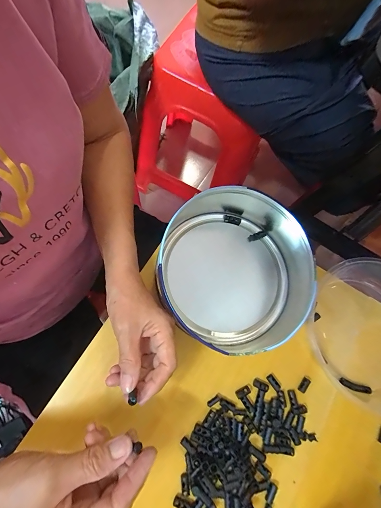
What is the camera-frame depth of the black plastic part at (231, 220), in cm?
37.5
